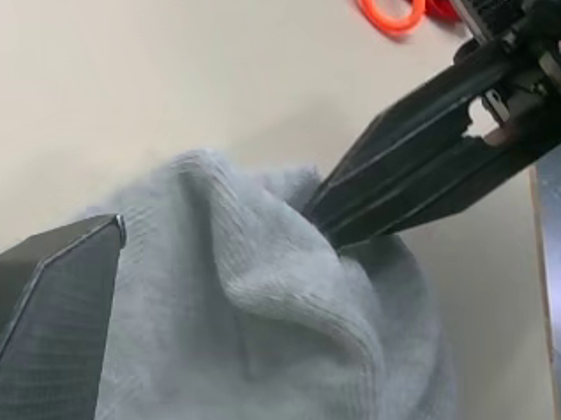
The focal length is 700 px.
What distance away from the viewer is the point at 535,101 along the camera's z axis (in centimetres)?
17.3

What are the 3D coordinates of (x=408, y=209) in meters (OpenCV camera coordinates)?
(0.031, 0.000, 0.170)

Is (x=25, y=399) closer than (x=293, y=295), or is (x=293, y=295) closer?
(x=25, y=399)

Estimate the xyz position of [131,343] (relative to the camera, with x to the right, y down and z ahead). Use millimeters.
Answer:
(-27, 24, 128)

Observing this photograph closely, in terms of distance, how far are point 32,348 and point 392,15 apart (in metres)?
0.283

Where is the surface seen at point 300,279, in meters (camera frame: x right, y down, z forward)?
(0.004, 0.014, 0.141)

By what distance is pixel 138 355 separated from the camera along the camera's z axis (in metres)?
0.127

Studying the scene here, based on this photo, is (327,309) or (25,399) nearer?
(25,399)

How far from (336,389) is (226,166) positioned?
0.052 metres

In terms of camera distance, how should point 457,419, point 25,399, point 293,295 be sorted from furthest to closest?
point 457,419
point 293,295
point 25,399

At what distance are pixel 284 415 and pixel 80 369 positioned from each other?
0.071m

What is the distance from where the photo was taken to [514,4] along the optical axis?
182mm

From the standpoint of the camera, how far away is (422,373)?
0.574ft

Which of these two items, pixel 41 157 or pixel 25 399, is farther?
pixel 41 157

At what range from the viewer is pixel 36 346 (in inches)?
2.78

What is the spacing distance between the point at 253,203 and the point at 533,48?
81 mm

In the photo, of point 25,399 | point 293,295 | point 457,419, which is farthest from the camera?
point 457,419

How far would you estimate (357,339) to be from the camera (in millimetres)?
146

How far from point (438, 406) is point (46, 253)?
0.430ft

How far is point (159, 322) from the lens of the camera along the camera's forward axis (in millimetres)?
133

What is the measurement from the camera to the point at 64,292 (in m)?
0.079

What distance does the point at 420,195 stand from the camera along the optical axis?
0.171 meters

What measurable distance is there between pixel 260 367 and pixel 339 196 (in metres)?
0.045
